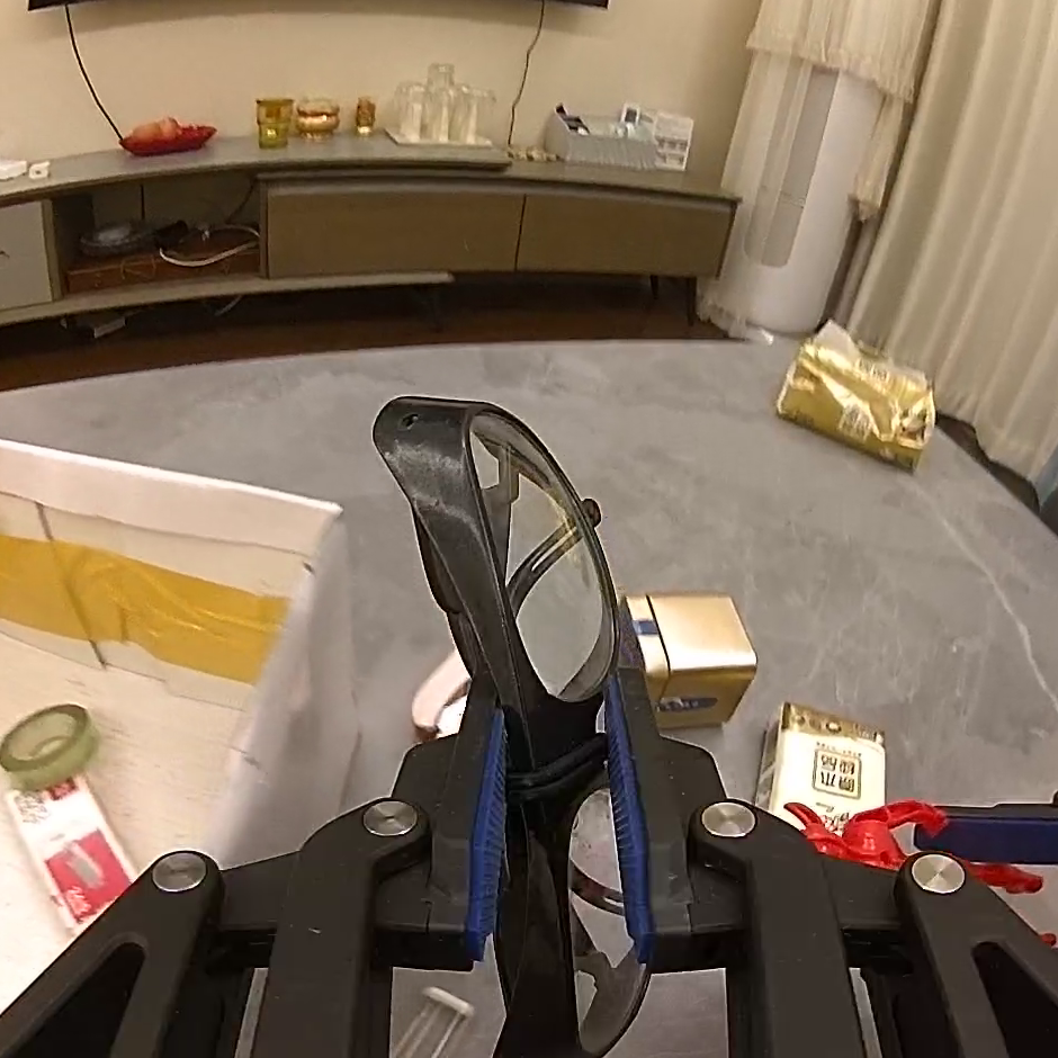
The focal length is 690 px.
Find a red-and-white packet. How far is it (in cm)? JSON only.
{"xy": [83, 868], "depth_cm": 18.1}
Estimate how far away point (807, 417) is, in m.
0.56
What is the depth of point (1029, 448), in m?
1.47
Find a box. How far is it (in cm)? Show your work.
Pixel: (690, 635)
Endpoints: (682, 593), (715, 722)
Apparent size = √((715 - 682)² + (722 - 593)²) = 133 px
Real size ≈ 6.1 cm
Depth = focal length × real size / apparent size = 690 × 6.1 / 133 = 31.6 cm
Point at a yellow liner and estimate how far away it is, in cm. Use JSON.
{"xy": [196, 635], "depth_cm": 24.0}
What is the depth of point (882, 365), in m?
0.56
